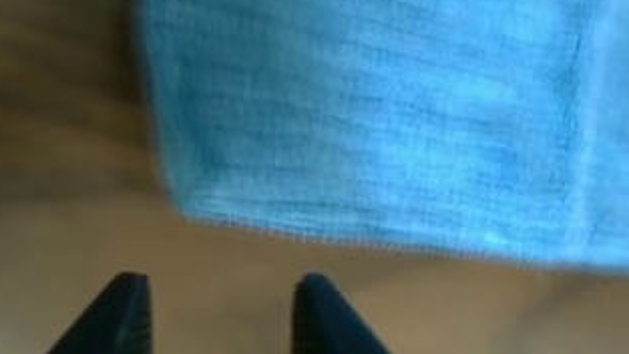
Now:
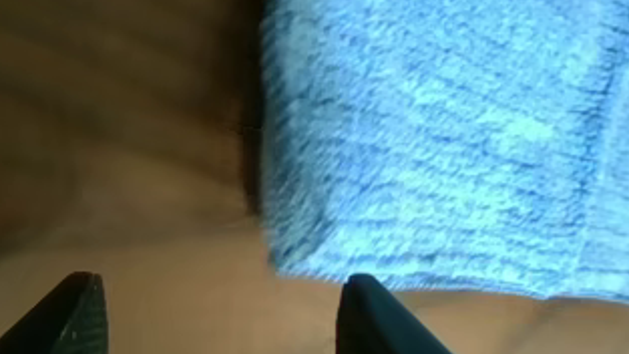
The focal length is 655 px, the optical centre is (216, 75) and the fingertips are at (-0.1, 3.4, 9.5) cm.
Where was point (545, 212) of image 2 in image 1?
[524, 170]
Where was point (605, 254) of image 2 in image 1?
out of view
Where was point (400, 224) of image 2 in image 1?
[322, 174]
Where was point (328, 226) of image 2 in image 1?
[221, 168]
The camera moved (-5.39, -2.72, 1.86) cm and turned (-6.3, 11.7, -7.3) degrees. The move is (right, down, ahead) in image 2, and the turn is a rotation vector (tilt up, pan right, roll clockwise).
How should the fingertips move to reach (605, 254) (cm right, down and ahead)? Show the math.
In image 1: out of view, so can't triangulate
Depth ≈ 23.7 cm
Right of the camera ≈ 14.3 cm
Down from the camera ≈ 6.5 cm
Offset = (right, down, depth) - fingertips = (14.3, 6.5, 23.7) - (-0.1, 3.4, 9.5) = (14.4, 3.1, 14.2) cm
Between the fingers? no
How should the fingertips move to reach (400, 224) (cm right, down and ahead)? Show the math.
In image 1: (322, 174)
Lens distortion: small
With the camera's turn undone = (322, 174) rotated by (6.3, -11.7, 7.3) degrees = (179, 104)
Disparity in x = 179 - 400 = -221 px
Pixels from centre = 179 - 216 = -37 px
Depth = (focal length * move right - pixels from centre * move ahead) / disparity = (655 * (-5.39) - (-37) * 1.86) / (-221) = (-3530.45 - (-68.82)) / (-221) = -3461.63 / (-221) = 15.7 cm
Right of the camera = (x - centre x) * depth / focal length = (400 - 216) * 15.7 / 655 = 4.4 cm
Down from the camera = (y - centre y) * depth / focal length = (224 - 75) * 15.7 / 655 = 3.6 cm
Offset = (right, down, depth) - fingertips = (4.4, 3.6, 15.7) - (-0.1, 3.4, 9.5) = (4.5, 0.2, 6.2) cm
Between the fingers? no
